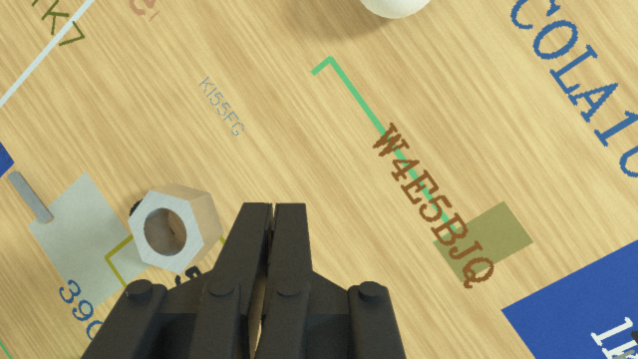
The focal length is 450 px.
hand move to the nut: Left: 2.8in, down: 2.3in and forward: 3.9in.
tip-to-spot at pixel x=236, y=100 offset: Left: 1.1in, up: 0.4in and forward: 4.4in.
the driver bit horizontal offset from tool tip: Left: 6.1in.
